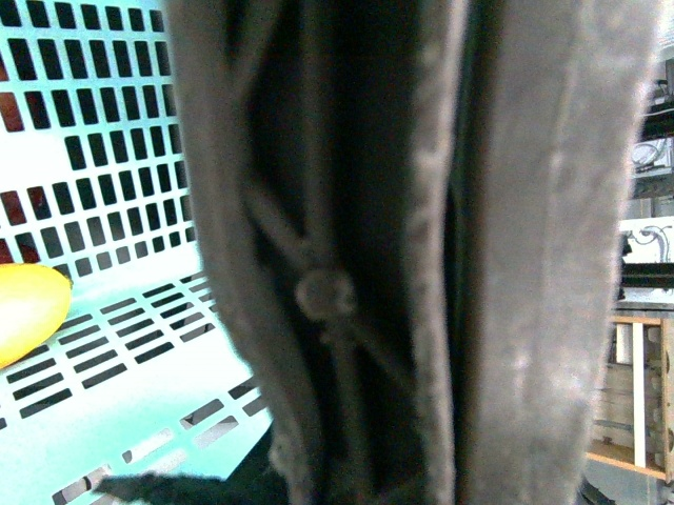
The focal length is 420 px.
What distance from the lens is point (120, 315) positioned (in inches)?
10.80

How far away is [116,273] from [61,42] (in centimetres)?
14.3

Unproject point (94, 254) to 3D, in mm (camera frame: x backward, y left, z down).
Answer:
(-279, 162, -3)

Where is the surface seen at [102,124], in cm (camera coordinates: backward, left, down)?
(-25.6, 14.4, -8.2)

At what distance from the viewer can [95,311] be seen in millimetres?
277

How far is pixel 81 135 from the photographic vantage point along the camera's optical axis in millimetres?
249

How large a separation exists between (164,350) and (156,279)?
0.268 ft

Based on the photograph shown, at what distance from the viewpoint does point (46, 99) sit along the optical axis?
0.230 meters

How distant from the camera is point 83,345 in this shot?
0.814 ft

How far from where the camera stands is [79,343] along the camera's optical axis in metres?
0.250

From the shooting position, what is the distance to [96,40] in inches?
9.41

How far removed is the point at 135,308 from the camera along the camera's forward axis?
11.01 inches

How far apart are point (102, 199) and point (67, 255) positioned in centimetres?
4.2

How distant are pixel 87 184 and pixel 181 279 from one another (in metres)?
0.090

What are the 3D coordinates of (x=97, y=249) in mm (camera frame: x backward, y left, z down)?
(-280, 160, -6)

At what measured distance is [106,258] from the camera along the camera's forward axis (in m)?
0.285
